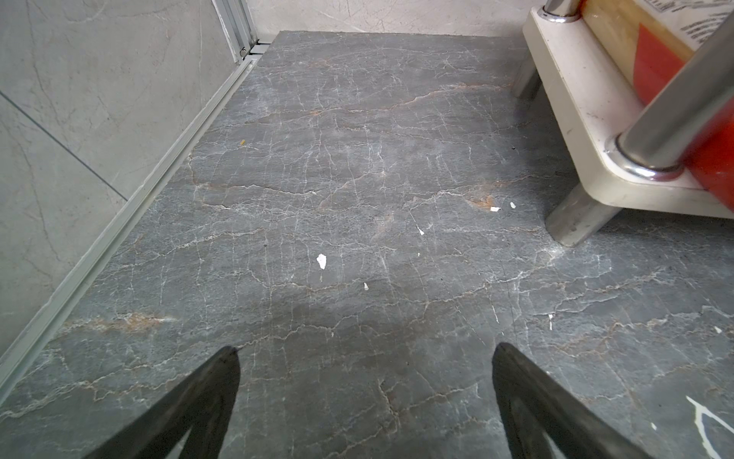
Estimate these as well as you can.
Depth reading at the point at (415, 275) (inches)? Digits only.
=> 6.5
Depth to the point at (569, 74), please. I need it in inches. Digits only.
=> 6.5
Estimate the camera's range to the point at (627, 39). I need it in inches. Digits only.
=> 6.1
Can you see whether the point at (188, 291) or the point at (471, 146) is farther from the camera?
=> point at (471, 146)
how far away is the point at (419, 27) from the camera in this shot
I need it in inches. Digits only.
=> 14.3
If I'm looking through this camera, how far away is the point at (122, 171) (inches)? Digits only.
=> 10.3
